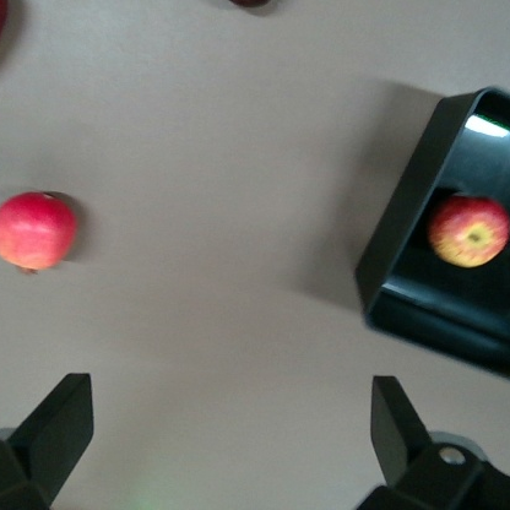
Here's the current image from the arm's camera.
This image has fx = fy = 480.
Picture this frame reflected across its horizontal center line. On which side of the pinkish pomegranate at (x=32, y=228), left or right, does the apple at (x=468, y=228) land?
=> right
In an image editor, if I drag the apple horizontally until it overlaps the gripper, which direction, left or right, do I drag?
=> left
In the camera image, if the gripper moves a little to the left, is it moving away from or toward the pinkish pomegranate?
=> toward
